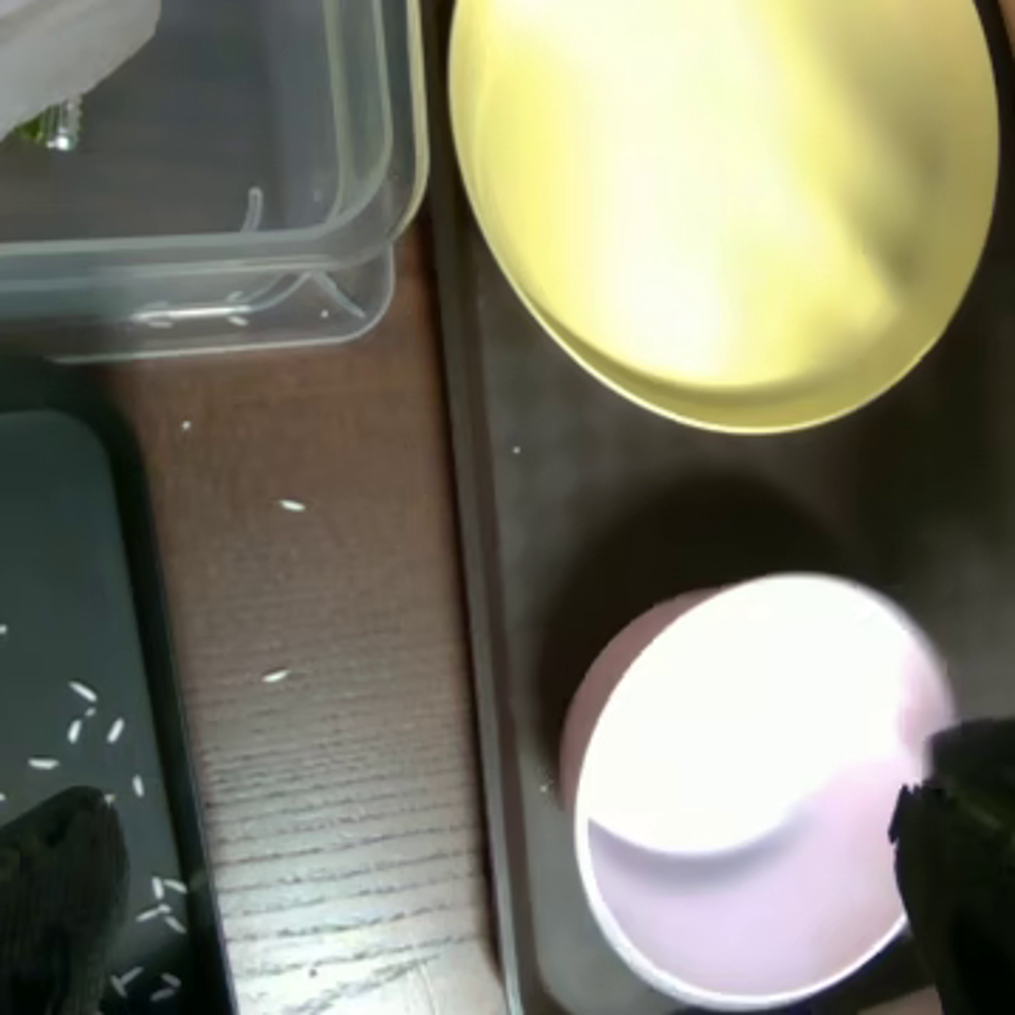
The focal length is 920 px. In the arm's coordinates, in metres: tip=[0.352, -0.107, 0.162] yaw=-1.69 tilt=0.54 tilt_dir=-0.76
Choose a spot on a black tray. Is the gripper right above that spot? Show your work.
Black tray: at (7, 595)
Where the gripper would land: (291, 608)
Error right in the picture ≈ -0.070 m
Error up in the picture ≈ 0.007 m
Picture right, in the arm's axes = (cos(yaw), sin(yaw)) = (cos(-1.69), sin(-1.69)) = (-0.119, -0.993)
Picture up, in the arm's axes = (-sin(yaw), cos(yaw)) = (0.993, -0.119)
Move = error right × picture right + error up × picture up = -0.070 × (-0.119, -0.993) + 0.007 × (0.993, -0.119) = (0.015, 0.069) m
New position = tip + move = (0.352, -0.107) + (0.015, 0.069) = (0.367, -0.038) m
Length of the move = √(0.015² + 0.069²) = 0.071 m
Lined up (within 0.02 m)? 0.071 ≥ 0.02, so no
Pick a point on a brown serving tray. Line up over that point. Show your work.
Brown serving tray: at (957, 496)
Where the gripper would land: (291, 608)
Error right in the picture ≈ 0.233 m
Error up in the picture ≈ 0.033 m
Picture right, in the arm's axes = (cos(yaw), sin(yaw)) = (cos(-1.69), sin(-1.69)) = (-0.119, -0.993)
Picture up, in the arm's axes = (-sin(yaw), cos(yaw)) = (0.993, -0.119)
Move = error right × picture right + error up × picture up = 0.233 × (-0.119, -0.993) + 0.033 × (0.993, -0.119) = (0.005, -0.235) m
New position = tip + move = (0.352, -0.107) + (0.005, -0.235) = (0.357, -0.342) m
Length of the move = √(0.005² + (-0.235)²) = 0.235 m
Lined up before the move (within 0.02 m)? 0.235 ≥ 0.02, so no
